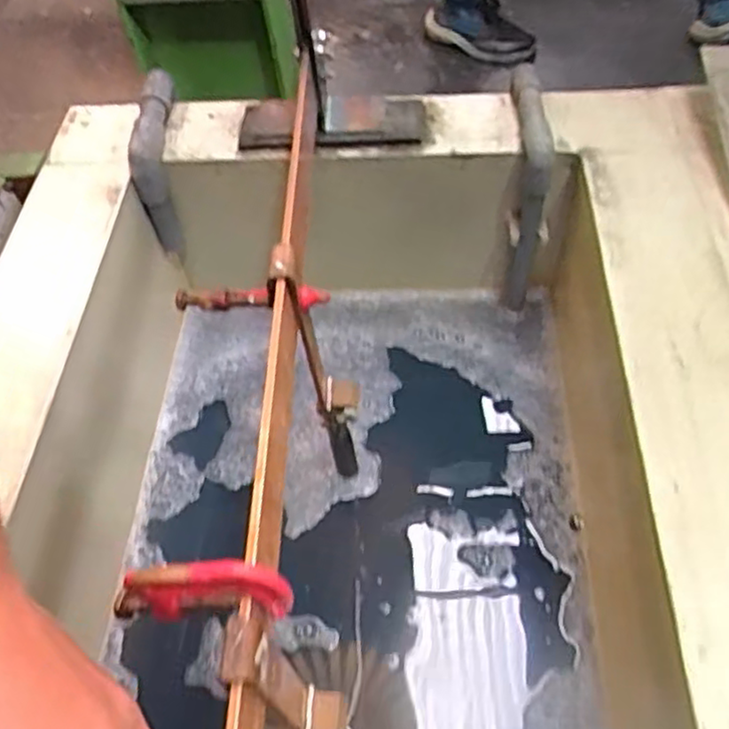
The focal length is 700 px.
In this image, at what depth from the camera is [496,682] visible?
2.182ft

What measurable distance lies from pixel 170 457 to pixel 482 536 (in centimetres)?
36.5

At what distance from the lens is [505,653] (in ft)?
2.213

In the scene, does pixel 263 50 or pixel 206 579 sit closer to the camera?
pixel 206 579

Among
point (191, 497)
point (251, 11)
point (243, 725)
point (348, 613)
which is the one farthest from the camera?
point (251, 11)

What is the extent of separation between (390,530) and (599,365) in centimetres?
31.8

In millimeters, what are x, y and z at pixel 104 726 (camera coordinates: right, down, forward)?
(-84, 117, 227)

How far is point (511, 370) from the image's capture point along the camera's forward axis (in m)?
0.860

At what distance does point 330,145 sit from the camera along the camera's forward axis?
0.767 meters

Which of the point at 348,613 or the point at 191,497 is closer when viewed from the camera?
the point at 348,613

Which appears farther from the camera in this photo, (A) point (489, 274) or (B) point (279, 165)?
(A) point (489, 274)

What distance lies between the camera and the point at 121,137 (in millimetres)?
789

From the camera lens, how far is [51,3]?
1.830 meters

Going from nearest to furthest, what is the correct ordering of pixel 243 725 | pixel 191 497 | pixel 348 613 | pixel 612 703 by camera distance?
pixel 243 725 < pixel 612 703 < pixel 348 613 < pixel 191 497

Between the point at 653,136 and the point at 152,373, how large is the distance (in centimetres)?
65.6

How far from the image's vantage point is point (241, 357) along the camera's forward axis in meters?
0.884

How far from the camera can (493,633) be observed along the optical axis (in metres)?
0.686

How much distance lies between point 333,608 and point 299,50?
21.92 inches

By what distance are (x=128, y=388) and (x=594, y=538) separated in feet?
1.910

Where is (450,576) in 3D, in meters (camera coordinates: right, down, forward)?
(0.089, 0.217, 0.721)

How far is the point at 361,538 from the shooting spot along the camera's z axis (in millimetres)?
745

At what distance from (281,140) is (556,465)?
0.468 m

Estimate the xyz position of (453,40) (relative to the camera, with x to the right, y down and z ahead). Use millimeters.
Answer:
(216, -784, 1700)
